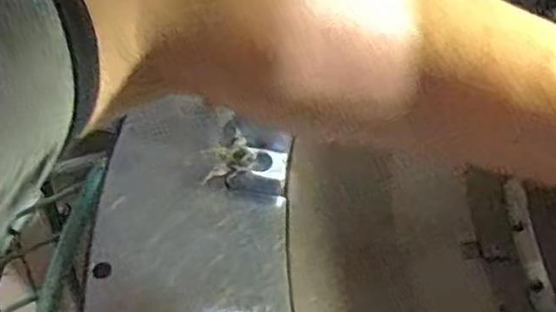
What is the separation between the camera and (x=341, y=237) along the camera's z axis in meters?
0.42

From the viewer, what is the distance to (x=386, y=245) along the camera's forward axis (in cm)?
41.5

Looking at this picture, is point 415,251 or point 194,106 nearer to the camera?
point 415,251

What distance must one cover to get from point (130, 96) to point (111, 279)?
153 millimetres

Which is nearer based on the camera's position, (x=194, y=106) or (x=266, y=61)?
(x=266, y=61)

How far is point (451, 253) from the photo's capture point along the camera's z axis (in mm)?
413

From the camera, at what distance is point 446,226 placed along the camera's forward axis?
424 mm

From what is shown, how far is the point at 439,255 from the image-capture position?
0.41m

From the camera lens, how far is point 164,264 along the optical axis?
0.41 metres

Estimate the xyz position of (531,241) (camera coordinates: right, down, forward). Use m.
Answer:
(0.155, 0.052, 0.426)

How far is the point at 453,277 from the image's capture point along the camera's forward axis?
0.41 m

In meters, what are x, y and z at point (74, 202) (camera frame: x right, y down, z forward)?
(-0.229, 0.052, 0.763)

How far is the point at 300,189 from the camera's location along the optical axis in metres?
0.44

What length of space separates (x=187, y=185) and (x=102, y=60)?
0.19m

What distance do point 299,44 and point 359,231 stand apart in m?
0.20

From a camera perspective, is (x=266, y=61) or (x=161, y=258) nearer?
(x=266, y=61)

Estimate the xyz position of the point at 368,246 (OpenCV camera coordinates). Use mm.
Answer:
(55, 55, 416)

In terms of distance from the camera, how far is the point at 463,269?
40.9 cm

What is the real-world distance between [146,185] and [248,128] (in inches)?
2.91

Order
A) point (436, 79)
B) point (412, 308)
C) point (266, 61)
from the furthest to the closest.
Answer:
point (412, 308) → point (266, 61) → point (436, 79)

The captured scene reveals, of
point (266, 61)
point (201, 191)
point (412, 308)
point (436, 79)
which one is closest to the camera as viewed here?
point (436, 79)

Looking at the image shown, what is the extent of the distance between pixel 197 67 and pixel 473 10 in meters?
0.10

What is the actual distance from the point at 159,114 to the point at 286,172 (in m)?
0.10
